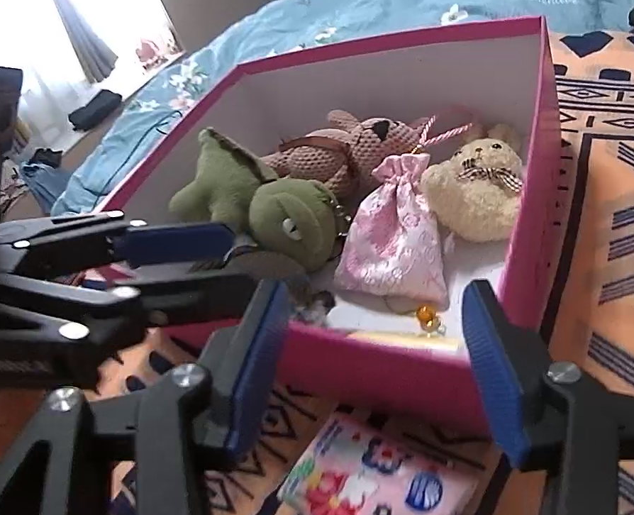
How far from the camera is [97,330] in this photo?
127 millimetres

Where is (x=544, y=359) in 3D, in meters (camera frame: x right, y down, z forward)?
(0.047, 0.024, 0.082)

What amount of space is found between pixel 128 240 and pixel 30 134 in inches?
97.32

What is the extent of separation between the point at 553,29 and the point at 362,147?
0.58m

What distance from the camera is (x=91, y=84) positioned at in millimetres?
2205

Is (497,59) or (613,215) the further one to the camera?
(497,59)

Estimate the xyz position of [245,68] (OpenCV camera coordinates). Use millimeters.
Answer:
(-74, -181, 394)

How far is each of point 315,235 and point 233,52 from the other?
1139 mm

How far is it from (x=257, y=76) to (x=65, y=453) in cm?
39.5

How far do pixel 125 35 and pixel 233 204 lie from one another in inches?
100.01

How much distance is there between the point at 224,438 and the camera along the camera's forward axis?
0.07m

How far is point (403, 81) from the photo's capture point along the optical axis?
0.32 m

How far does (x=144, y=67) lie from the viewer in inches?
91.45

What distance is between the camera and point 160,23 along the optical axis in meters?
2.24

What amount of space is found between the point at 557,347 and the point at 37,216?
2281 millimetres

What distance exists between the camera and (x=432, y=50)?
0.29 meters

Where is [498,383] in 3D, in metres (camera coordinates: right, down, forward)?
(0.037, 0.028, 0.084)

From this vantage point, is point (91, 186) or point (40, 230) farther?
point (91, 186)

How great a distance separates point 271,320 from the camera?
10.5 centimetres

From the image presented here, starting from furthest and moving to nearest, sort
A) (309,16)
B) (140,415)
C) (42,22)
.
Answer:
(42,22), (309,16), (140,415)

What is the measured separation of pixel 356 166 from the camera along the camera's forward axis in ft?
1.01

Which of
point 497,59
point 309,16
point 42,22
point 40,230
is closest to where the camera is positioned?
point 40,230
